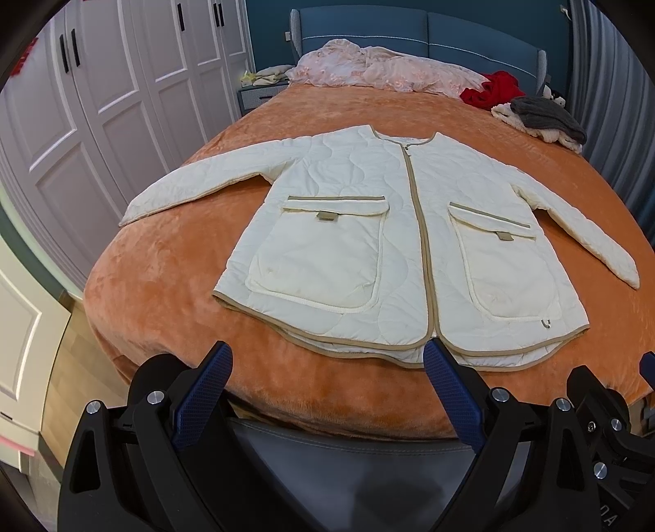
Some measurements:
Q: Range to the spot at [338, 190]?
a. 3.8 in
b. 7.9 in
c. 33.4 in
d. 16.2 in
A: d
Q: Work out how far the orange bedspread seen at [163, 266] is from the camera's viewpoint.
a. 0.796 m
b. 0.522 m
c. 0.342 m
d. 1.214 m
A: c
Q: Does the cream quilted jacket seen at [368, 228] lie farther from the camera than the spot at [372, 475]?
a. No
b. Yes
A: b
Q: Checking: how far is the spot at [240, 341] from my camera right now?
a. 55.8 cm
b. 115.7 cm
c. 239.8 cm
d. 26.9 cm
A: d
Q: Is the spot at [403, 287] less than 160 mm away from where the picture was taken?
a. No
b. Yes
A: a
